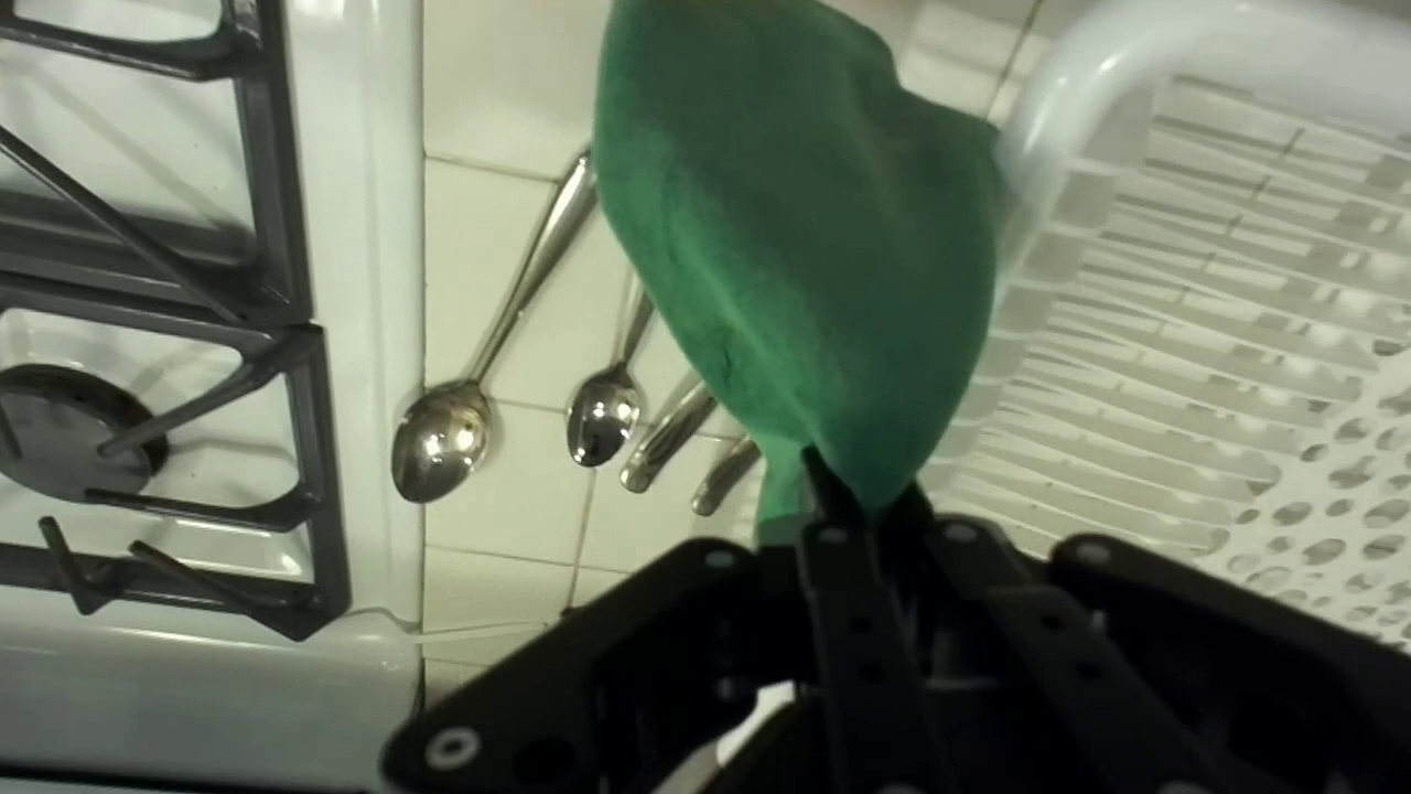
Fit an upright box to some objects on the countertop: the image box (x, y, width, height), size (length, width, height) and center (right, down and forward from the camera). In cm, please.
- metal spoon: [567, 290, 87, 178]; [7.9, 2.8, 2.0]; [-3.7, -0.4, 35.2] cm
- metal spoon: [391, 149, 205, 354]; [17.3, 3.6, 2.7]; [-8.9, -2.1, 33.6] cm

